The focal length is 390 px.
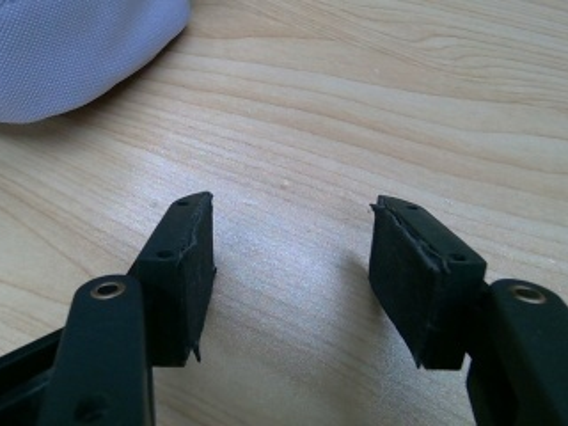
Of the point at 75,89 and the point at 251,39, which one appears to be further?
the point at 251,39

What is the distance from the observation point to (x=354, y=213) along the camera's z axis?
12.1cm

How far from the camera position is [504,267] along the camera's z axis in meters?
0.116

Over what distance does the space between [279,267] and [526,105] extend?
118 mm

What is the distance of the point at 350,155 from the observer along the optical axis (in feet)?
0.434

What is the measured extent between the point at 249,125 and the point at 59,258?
0.074 metres

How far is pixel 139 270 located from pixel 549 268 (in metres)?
0.116

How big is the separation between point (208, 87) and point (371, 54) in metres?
0.069

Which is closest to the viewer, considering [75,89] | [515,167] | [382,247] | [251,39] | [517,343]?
[517,343]

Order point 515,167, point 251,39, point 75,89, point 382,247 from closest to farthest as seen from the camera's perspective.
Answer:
1. point 382,247
2. point 75,89
3. point 515,167
4. point 251,39

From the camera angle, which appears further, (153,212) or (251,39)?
(251,39)

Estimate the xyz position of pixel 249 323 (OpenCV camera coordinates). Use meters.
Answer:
(-0.009, 0.029, 0.101)

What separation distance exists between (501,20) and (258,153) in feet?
0.449

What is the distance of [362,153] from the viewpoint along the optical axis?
133mm

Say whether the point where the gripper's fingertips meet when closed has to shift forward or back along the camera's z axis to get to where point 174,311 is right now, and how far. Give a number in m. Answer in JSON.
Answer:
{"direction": "back", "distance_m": 0.043}

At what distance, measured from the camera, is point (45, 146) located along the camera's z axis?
0.123 meters

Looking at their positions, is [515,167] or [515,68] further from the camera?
[515,68]

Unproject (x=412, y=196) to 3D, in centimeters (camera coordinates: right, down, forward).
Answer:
(4.1, -0.5, 12.6)

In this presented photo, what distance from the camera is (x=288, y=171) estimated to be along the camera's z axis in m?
0.127

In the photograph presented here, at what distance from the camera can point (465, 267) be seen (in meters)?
0.069

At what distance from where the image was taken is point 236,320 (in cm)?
10.1

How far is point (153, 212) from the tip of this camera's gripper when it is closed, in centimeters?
4.3

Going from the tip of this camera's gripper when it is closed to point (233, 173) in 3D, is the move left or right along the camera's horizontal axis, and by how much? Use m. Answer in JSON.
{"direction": "left", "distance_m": 0.019}

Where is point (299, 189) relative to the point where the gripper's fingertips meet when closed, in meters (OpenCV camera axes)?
(0.002, -0.016, 0.011)

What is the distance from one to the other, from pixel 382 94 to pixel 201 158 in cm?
7.3

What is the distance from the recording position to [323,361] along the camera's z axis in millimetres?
99

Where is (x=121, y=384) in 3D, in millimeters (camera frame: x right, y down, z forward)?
(-20, 22, 47)
